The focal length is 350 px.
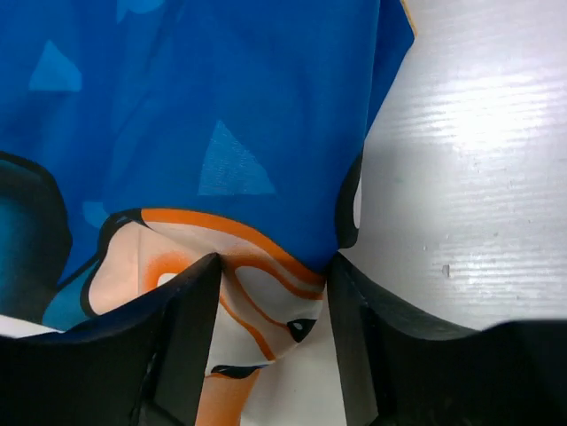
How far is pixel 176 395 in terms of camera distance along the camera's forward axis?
0.258 feet

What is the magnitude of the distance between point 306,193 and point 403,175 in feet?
0.165

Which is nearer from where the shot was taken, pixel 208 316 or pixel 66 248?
pixel 208 316

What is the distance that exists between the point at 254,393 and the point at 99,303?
0.100 m

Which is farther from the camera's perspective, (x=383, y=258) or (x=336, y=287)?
(x=383, y=258)

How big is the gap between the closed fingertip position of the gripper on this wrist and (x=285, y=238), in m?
0.021

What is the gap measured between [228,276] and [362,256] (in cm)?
6.4

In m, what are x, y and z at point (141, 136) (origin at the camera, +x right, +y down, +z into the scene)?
(-0.064, -0.035, 0.155)

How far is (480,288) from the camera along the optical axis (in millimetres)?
150

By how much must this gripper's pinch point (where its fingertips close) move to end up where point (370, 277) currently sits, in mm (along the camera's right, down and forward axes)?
(45, 10, 15)

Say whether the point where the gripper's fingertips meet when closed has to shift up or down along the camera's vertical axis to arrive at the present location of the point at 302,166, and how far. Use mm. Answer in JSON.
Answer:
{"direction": "up", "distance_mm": 37}

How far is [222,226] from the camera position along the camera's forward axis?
13.4 centimetres

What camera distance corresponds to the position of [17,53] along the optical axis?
0.198m

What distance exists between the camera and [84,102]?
0.621ft

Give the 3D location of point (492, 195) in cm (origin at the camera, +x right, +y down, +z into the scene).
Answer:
(8.5, -0.8, 14.3)

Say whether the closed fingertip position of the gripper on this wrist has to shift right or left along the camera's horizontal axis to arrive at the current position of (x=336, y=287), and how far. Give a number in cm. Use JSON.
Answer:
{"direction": "right", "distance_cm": 2.0}

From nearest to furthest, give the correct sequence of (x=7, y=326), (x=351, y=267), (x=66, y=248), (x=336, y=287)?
1. (x=336, y=287)
2. (x=351, y=267)
3. (x=66, y=248)
4. (x=7, y=326)

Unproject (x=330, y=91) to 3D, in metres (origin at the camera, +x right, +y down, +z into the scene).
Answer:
(0.016, -0.044, 0.124)

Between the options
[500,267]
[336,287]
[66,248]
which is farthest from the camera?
[66,248]

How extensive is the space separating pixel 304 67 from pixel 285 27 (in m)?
0.017

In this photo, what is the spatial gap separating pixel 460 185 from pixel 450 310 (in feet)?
0.181

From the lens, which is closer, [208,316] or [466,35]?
[208,316]

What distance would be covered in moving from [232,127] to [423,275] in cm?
10.4

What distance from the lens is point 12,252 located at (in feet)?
0.711

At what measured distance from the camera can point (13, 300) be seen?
0.219 m

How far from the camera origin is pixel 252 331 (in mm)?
151

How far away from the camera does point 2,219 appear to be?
0.711 feet
